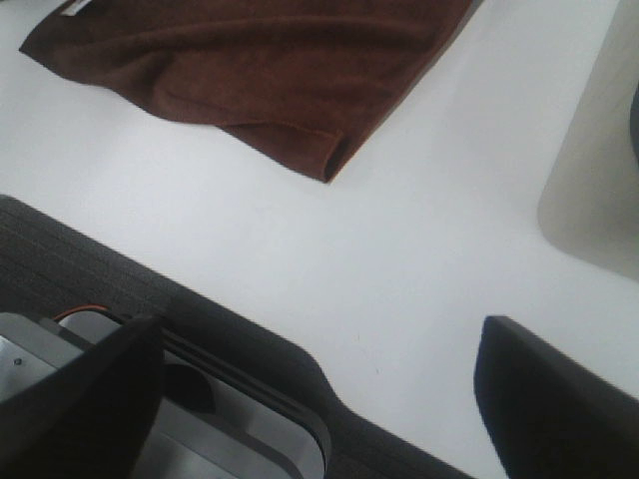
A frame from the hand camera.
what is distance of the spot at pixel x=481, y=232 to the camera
0.405 m

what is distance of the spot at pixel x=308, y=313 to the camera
0.409 m

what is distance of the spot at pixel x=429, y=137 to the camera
0.424 m

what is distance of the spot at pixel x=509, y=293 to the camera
0.395 m

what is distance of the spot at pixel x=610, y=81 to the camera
0.410 m

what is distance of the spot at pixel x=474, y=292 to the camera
0.398 m

